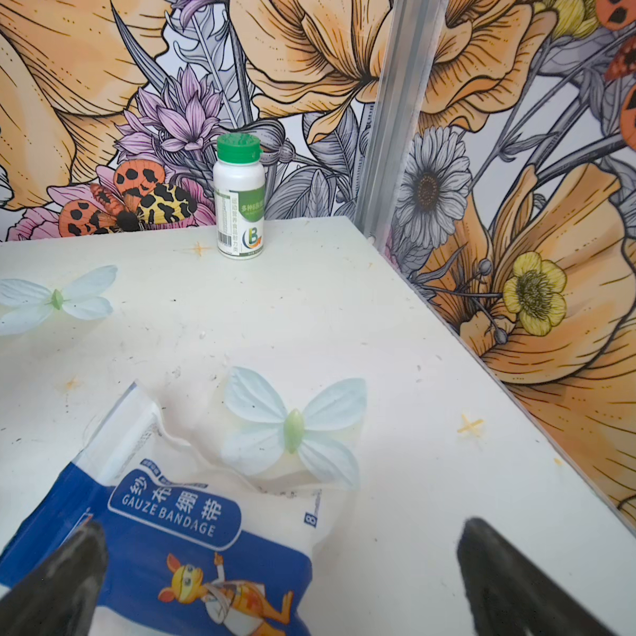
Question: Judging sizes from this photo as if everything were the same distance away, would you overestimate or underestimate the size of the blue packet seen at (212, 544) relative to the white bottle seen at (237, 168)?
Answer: overestimate

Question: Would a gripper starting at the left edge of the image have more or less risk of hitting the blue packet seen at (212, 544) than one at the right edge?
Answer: more

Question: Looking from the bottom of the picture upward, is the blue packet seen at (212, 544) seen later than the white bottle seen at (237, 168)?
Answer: no

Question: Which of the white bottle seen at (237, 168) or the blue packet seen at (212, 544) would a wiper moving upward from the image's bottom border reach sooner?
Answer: the blue packet

